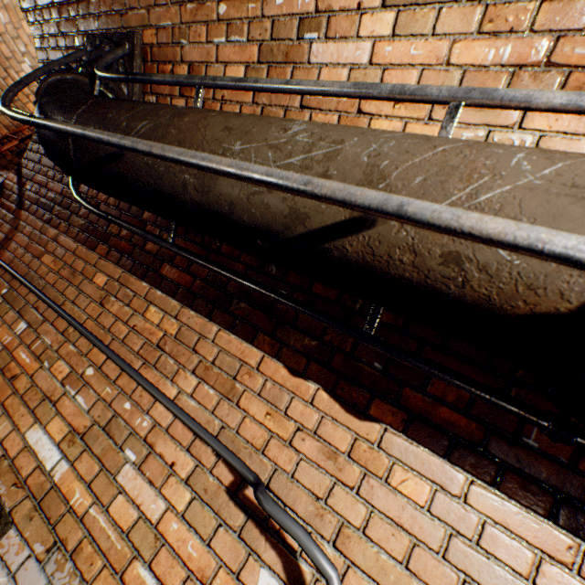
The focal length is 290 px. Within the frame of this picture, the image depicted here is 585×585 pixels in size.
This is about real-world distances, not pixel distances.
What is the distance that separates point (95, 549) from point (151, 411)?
540 mm

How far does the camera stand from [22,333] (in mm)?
1998

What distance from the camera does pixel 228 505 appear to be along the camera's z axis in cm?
119

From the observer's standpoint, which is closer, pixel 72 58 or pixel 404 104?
pixel 404 104

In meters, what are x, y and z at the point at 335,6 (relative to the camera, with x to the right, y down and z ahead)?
(0.19, -1.23, 1.26)

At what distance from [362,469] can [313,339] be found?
55cm

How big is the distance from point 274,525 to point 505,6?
2017mm

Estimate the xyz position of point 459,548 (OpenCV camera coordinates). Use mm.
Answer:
(550, 845, 964)

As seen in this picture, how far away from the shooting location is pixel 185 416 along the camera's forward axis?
1.38 meters

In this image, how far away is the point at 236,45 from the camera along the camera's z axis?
158 cm

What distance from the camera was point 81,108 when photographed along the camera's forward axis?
1.33 metres

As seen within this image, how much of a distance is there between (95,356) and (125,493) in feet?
2.66

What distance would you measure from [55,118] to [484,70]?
6.14 feet

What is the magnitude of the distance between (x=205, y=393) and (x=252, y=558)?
0.68 m

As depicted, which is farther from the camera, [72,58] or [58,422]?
[72,58]

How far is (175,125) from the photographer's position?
102 cm

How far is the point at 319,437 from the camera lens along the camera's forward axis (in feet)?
4.03

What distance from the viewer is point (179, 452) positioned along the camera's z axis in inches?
52.9

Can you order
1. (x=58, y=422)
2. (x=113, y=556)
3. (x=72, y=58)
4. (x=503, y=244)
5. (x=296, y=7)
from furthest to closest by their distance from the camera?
(x=72, y=58), (x=58, y=422), (x=296, y=7), (x=113, y=556), (x=503, y=244)

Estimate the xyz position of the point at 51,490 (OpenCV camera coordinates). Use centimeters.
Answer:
(-113, 92, 137)

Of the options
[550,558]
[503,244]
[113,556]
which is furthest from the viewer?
[113,556]

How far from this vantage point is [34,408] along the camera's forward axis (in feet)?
5.39

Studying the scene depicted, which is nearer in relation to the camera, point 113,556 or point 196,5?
point 113,556
